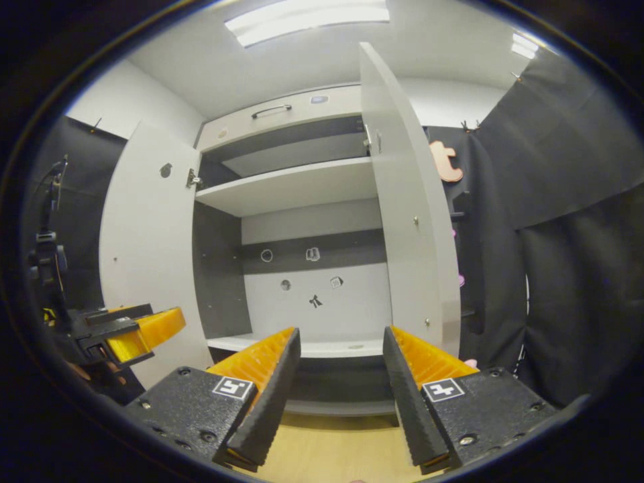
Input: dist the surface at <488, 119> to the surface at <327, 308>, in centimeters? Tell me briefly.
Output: From the surface at <488, 119> to the surface at <327, 308> it is 138.5 cm.
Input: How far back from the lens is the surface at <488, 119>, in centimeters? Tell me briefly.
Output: Measured from the camera, the surface at <488, 119> is 74.3 cm away.
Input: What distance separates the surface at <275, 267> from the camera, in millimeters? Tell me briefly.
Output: From the lens, the surface at <275, 267> is about 733 mm away.
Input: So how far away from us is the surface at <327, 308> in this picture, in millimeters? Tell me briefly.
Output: The surface at <327, 308> lies at roughly 671 mm from the camera.
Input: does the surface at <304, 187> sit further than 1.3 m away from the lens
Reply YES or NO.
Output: NO
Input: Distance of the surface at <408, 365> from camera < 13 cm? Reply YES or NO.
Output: YES
